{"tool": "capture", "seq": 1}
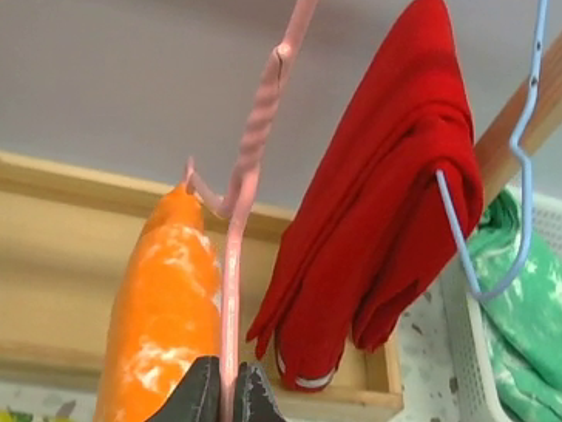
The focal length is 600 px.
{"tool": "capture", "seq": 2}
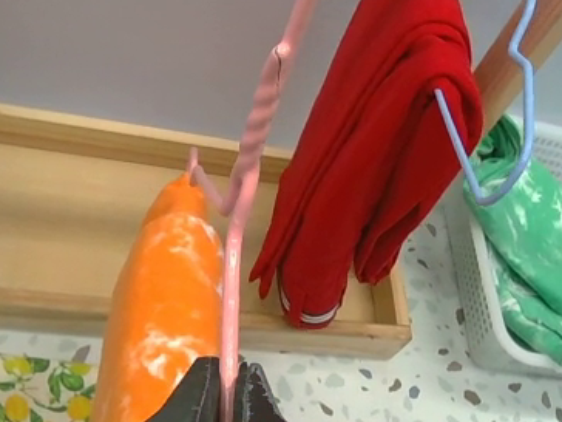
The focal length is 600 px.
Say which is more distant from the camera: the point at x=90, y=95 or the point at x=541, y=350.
The point at x=90, y=95 is the more distant one.
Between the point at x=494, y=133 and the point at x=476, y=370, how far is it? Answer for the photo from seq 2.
The distance is about 0.276 metres.
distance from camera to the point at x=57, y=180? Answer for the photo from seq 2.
Roughly 0.660 metres from the viewpoint.
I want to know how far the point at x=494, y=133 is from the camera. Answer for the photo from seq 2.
The depth is 0.723 metres.
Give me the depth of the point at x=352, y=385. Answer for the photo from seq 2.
Roughly 0.620 metres from the viewpoint.
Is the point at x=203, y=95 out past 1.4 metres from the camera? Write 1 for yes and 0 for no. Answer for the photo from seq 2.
0
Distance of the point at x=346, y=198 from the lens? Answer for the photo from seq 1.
Looks like 0.418 metres.
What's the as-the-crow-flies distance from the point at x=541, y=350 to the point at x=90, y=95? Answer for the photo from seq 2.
Close to 0.572 metres.
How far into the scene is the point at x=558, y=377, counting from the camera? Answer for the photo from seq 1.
Roughly 0.665 metres.
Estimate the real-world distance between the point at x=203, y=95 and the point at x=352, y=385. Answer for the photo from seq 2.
About 0.379 metres.
